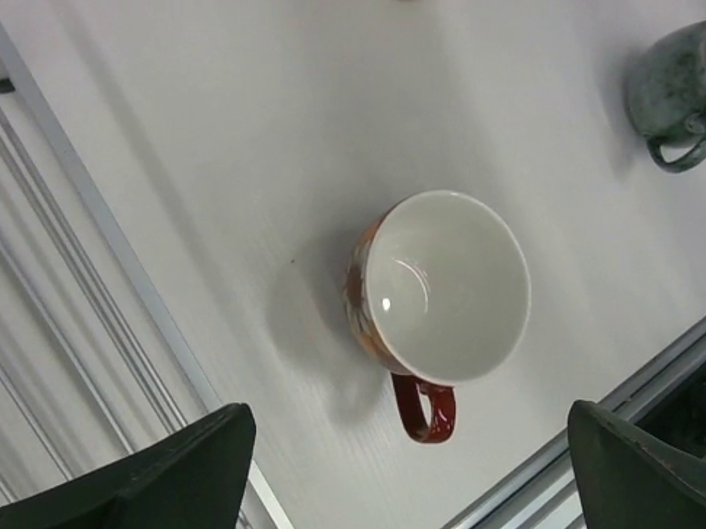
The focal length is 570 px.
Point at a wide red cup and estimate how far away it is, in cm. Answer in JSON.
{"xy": [437, 278], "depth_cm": 38.6}
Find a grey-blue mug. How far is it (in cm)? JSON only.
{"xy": [696, 82], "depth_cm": 44.4}
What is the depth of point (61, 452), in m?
0.293
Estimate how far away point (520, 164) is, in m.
0.450
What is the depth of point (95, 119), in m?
0.306
